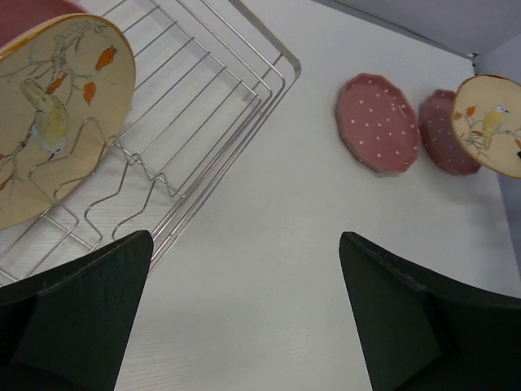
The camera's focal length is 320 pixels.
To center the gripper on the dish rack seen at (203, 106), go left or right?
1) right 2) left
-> 2
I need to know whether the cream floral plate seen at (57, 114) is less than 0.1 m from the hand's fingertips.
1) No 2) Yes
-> 1
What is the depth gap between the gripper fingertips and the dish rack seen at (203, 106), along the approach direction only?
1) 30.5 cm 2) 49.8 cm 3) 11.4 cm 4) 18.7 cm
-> 1
